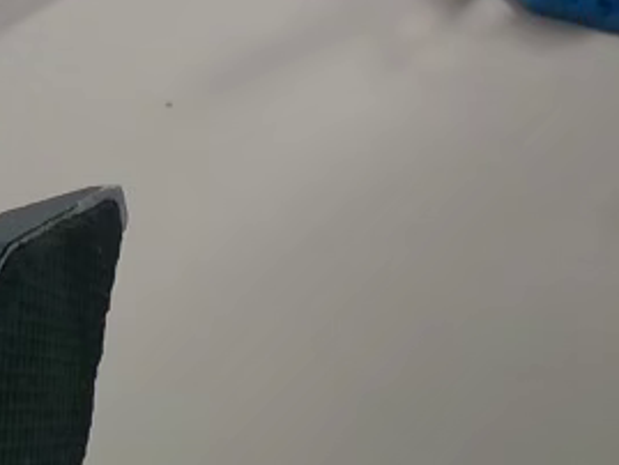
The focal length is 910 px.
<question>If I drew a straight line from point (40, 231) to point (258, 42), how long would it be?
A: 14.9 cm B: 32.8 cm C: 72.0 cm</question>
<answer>B</answer>
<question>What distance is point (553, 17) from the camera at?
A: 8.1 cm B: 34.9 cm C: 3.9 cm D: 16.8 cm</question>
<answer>B</answer>
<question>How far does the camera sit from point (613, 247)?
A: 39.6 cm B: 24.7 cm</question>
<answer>B</answer>
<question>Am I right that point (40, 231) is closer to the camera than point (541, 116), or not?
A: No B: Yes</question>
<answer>B</answer>
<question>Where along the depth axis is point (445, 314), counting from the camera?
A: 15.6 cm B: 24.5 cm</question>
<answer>B</answer>
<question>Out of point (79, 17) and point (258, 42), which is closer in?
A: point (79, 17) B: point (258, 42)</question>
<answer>B</answer>
